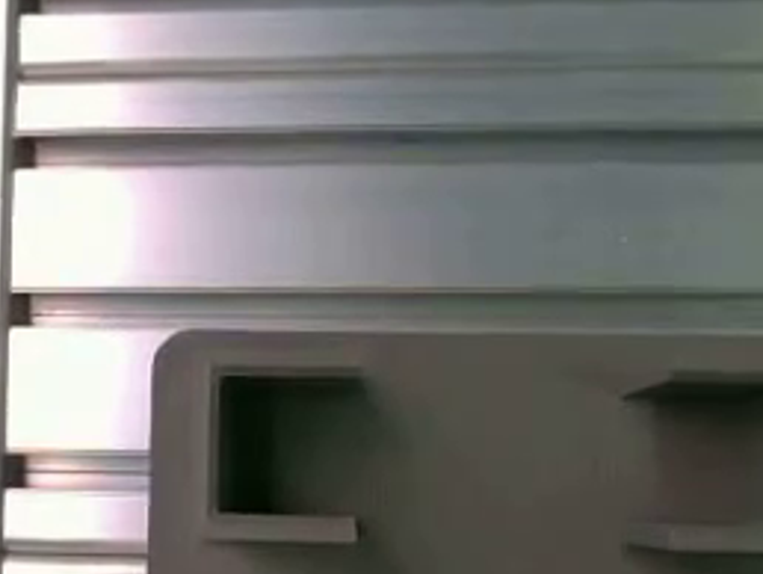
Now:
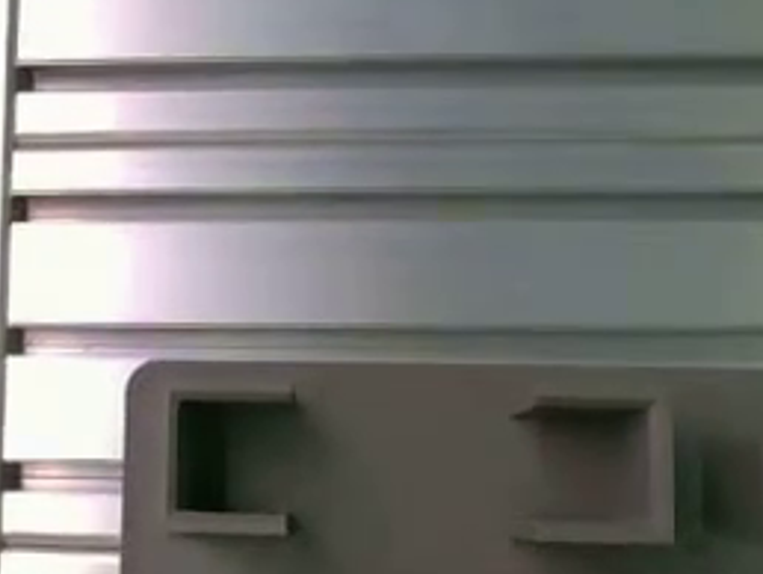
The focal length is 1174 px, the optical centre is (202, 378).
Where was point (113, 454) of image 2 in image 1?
[138, 444]
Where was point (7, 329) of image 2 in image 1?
[10, 296]
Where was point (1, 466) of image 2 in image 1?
[3, 458]
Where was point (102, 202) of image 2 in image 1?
[123, 144]
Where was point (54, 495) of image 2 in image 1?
[67, 493]
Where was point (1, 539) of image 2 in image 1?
[3, 546]
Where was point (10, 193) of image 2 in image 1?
[14, 134]
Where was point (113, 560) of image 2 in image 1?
[139, 572]
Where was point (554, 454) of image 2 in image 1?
[671, 442]
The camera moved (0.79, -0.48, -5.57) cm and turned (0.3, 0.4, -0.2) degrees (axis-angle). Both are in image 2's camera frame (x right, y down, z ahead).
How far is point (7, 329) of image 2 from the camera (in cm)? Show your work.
Match in image 1: (10, 296)
Lens distortion: small
Without the rotation = (10, 296) rotated by (-0.3, -0.4, 0.2) degrees = (2, 301)
Shift in y = 301 - 329 = -28 px
Pixels from centre = 301 - 378 = -77 px
Depth = (focal length * move down - pixels from centre * move ahead) / shift = (1174 * (-0.48) - (-77) * (-5.57)) / (-28) = (-563.52 - 428.89) / (-28) = -992.41 / (-28) = 35.4 cm
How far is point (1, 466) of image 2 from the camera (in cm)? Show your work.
Match in image 1: (3, 458)
Lens distortion: small
Without the rotation = (3, 458) rotated by (-0.3, -0.4, 0.2) degrees = (-6, 464)
Shift in x = -6 - 1 = -7 px, too small to triangulate
Depth by eye: about 34.5 cm
